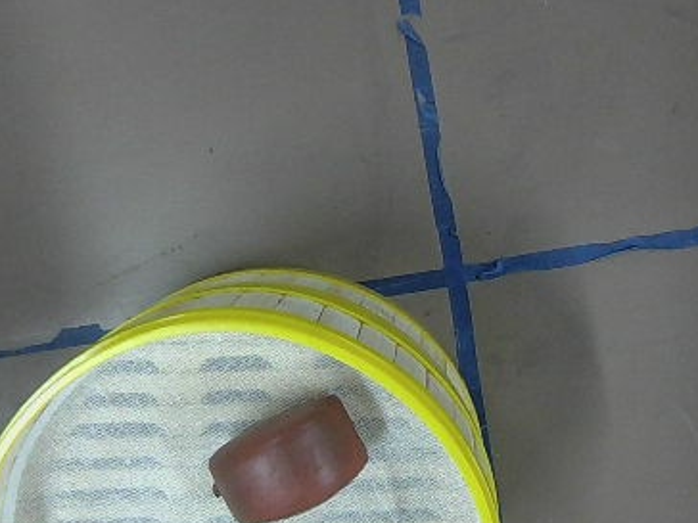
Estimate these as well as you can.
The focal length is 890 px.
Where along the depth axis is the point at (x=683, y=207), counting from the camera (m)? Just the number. 0.446
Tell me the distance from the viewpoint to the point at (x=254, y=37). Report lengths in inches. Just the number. 18.0
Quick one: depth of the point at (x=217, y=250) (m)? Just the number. 0.473
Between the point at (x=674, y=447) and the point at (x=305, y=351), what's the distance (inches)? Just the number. 8.5
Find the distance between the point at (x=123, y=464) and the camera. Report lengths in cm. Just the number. 40.7
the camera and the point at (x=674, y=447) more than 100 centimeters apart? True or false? false
